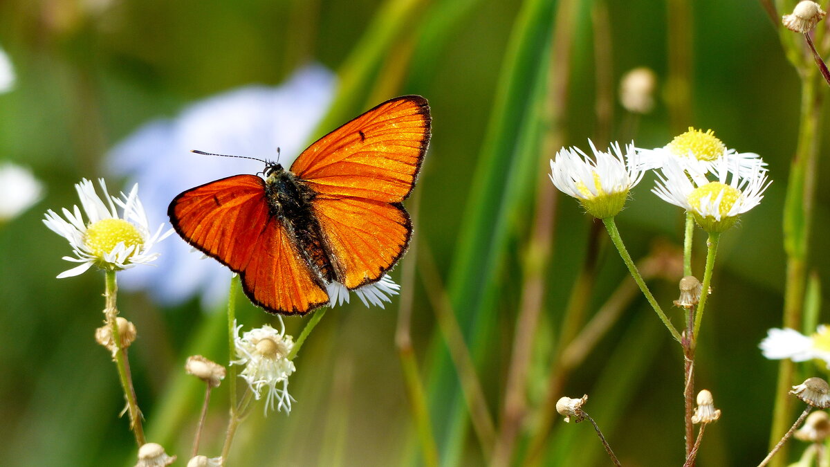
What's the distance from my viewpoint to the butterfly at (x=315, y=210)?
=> 16.4 centimetres
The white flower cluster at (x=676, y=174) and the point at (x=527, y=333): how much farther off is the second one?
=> 6.1 centimetres
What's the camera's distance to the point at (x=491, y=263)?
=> 18.8 centimetres
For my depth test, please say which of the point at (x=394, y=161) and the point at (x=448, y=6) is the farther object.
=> the point at (x=448, y=6)
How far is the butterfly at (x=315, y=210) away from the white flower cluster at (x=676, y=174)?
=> 5.1 centimetres
